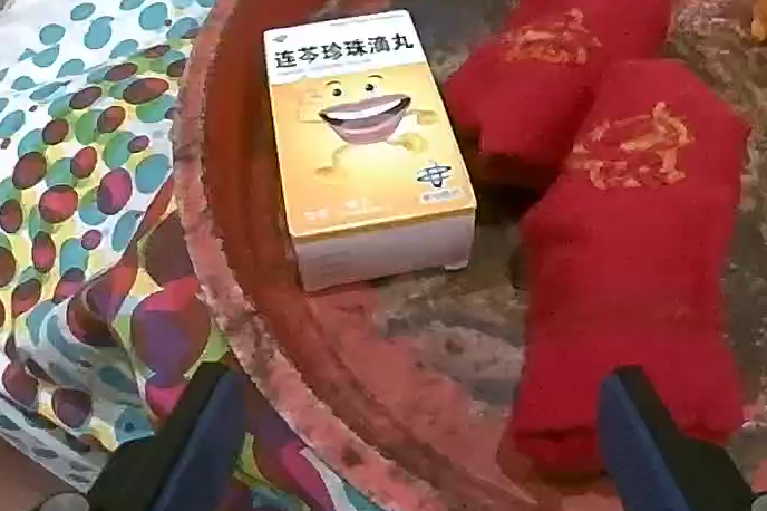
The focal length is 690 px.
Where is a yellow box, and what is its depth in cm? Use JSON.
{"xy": [377, 191], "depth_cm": 18.3}
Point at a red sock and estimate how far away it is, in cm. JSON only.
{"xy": [625, 247], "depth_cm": 14.7}
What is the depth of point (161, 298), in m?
0.196
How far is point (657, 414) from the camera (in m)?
0.096
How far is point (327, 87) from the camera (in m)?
0.205
